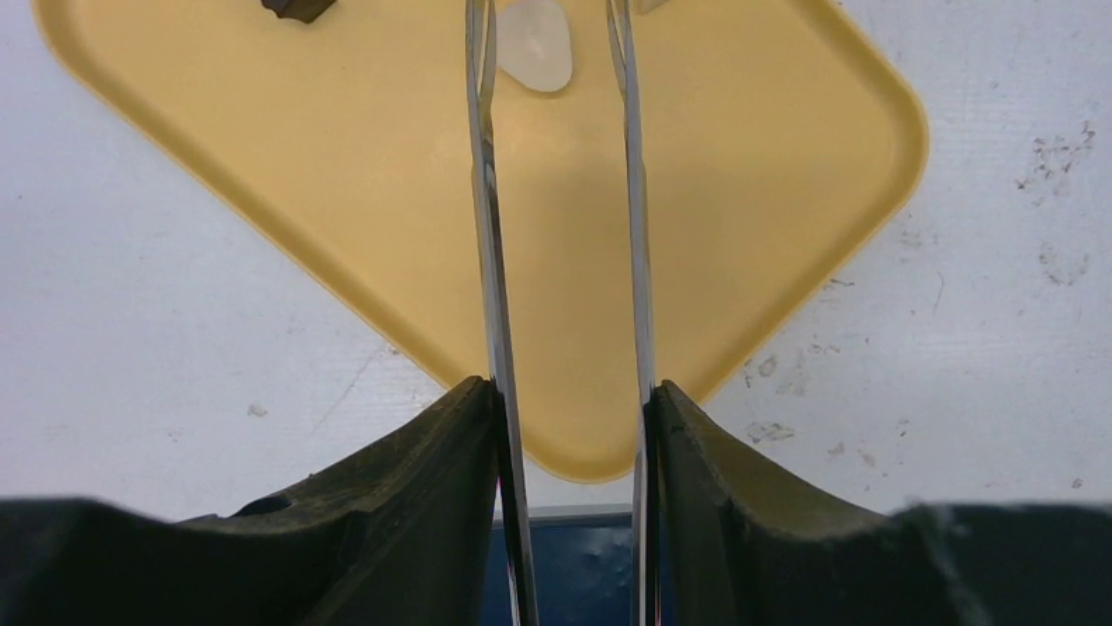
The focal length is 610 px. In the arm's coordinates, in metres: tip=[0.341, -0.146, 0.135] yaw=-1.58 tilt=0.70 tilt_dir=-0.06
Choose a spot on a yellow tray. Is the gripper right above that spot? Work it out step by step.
Yellow tray: at (308, 116)
Going straight down, the gripper lands at: (572, 305)
Gap right in the image ~ -0.109 m
Gap up in the image ~ 0.080 m
Image right, in the arm's axes = (cos(yaw), sin(yaw)) = (cos(-1.58), sin(-1.58)) = (-0.009, -1.000)
Image up, in the arm's axes = (-sin(yaw), cos(yaw)) = (1.000, -0.009)
Move = gap right * image right + gap up * image up = -0.109 * (-0.009, -1.000) + 0.080 * (1.000, -0.009) = (0.081, 0.108) m
Target = tip + move = (0.341, -0.146) + (0.081, 0.108) = (0.422, -0.038) m
Length of the move = sqrt(0.081**2 + 0.108**2) = 0.135 m
Lined up (within 0.02 m)? 0.135 >= 0.02, so no
